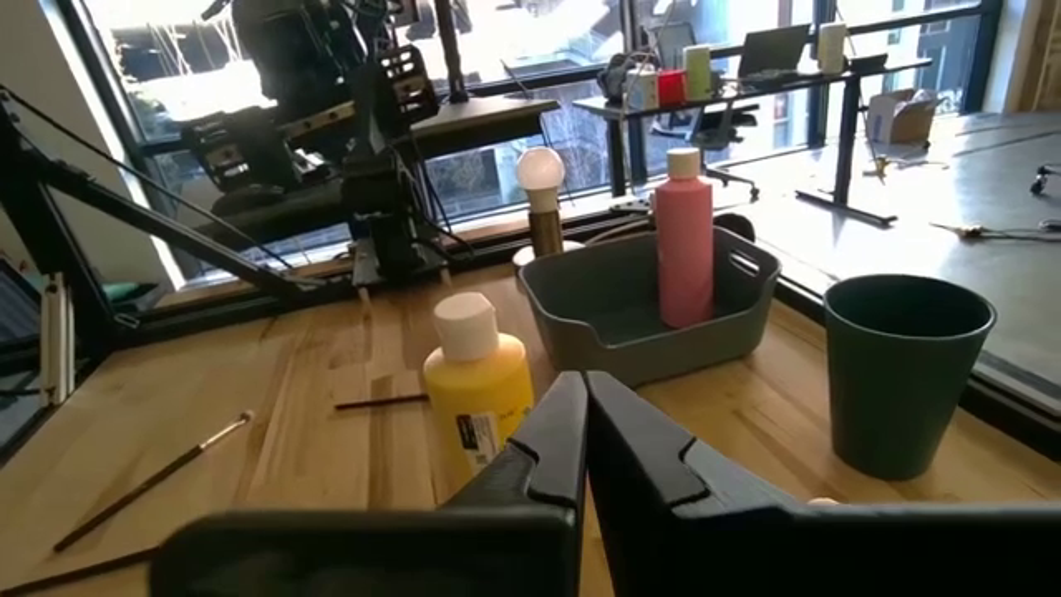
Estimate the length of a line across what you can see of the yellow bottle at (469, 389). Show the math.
Actual span ≈ 4.6 cm
Edges: (432, 398), (528, 375)
Apparent span = √((528 - 432)² + (398 - 375)²) = 99 px
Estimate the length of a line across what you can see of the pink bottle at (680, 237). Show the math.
Actual span ≈ 4.7 cm
Edges: (659, 238), (712, 237)
Apparent span = √((712 - 659)² + (238 - 237)²) = 53 px
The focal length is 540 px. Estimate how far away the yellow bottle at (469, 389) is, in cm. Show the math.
Distance = focal length · actual span / apparent span = 540 · 4.6 / 99 = 25.1 cm
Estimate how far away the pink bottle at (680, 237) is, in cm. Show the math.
Distance = focal length · actual span / apparent span = 540 · 4.7 / 53 = 47.9 cm
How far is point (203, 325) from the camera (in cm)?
66.4
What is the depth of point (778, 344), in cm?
47.1
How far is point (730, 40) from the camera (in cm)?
349.9
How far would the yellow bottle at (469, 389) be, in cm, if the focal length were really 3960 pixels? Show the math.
Distance = focal length · actual span / apparent span = 3960 · 4.6 / 99 = 184.0 cm
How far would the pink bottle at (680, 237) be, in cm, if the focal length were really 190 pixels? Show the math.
Distance = focal length · actual span / apparent span = 190 · 4.7 / 53 = 16.8 cm
